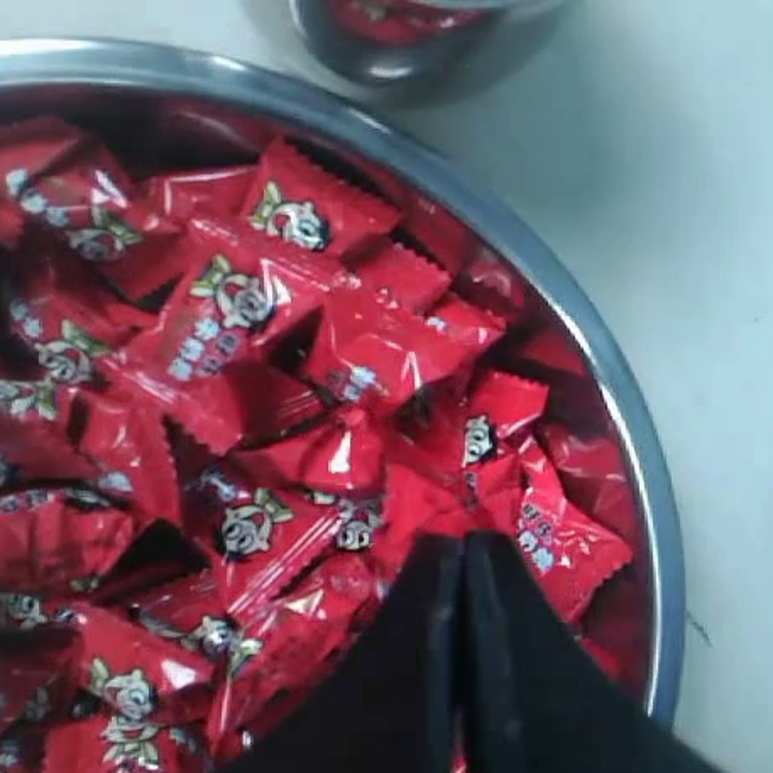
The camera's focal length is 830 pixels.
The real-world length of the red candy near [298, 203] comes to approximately 2.6 centimetres.
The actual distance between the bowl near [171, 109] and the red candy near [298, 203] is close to 2.8 centimetres.
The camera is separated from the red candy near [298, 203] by 16.6 centimetres.
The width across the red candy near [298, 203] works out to 1.6 centimetres.
